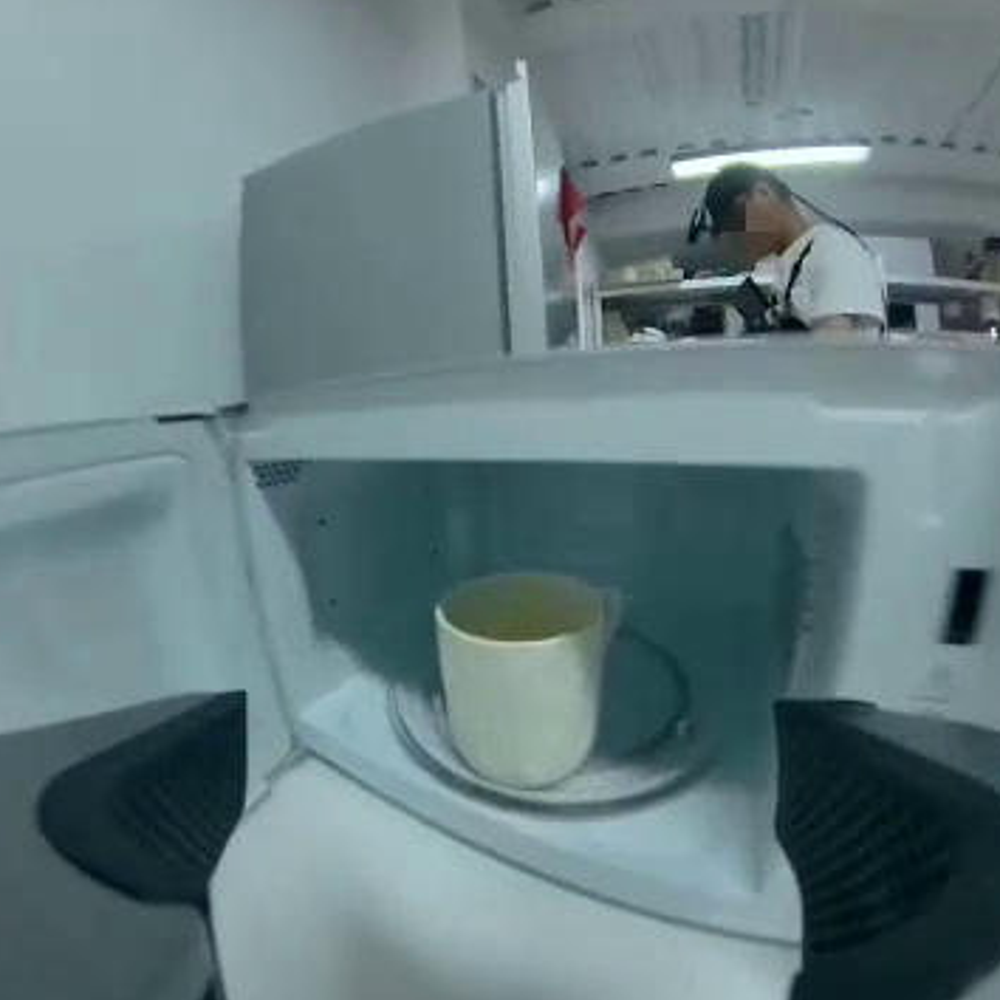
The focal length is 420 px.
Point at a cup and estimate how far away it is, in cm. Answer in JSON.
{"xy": [521, 679], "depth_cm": 18.3}
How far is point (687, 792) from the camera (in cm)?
19.3
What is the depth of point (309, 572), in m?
0.275
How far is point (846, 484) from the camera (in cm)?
10.6
